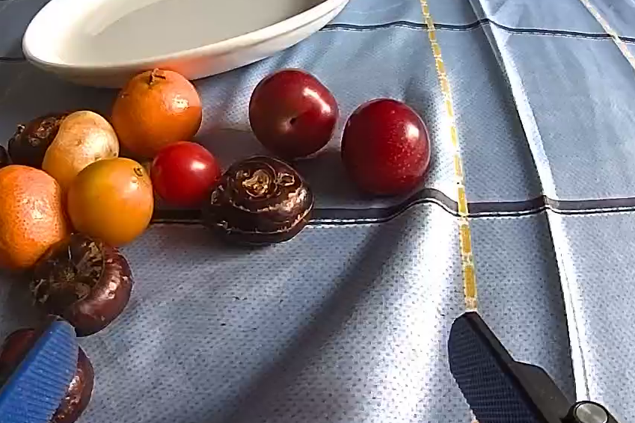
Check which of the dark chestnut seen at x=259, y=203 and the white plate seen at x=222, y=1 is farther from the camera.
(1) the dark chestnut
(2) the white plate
(2) the white plate
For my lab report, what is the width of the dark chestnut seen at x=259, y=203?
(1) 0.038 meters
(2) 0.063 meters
(1) 0.038 meters
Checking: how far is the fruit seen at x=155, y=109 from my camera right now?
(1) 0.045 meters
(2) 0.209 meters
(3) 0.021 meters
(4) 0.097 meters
(2) 0.209 meters
